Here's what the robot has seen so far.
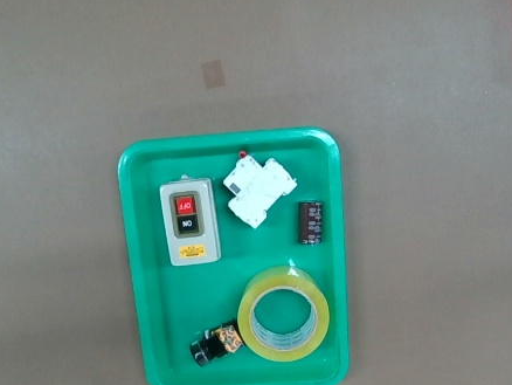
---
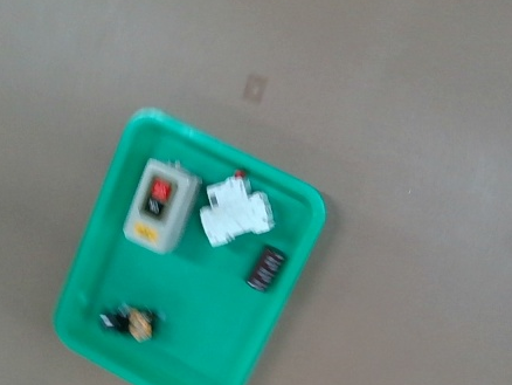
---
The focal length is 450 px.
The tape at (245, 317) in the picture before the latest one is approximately 0.11 meters in width.
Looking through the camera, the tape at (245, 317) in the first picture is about 0.55 meters away.
